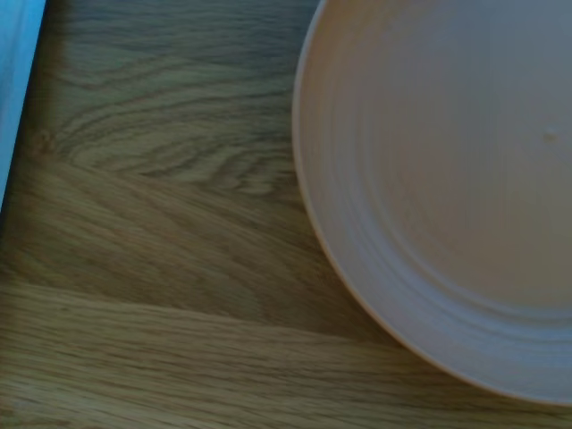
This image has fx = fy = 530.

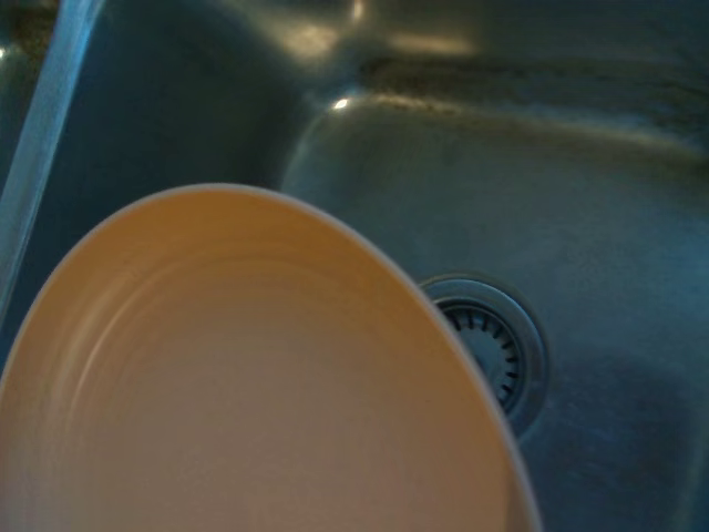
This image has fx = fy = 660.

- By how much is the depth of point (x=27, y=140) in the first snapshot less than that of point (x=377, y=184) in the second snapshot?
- 20.0 centimeters
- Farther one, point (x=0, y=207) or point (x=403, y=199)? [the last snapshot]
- point (x=403, y=199)
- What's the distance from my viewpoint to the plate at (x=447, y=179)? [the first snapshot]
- 22.4 centimeters
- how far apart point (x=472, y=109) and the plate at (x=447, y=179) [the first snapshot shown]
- 3.1 centimeters
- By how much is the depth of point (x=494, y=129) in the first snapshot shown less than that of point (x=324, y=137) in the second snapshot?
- 23.5 centimeters
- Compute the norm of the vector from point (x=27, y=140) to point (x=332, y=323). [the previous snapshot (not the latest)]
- 15.5 centimeters
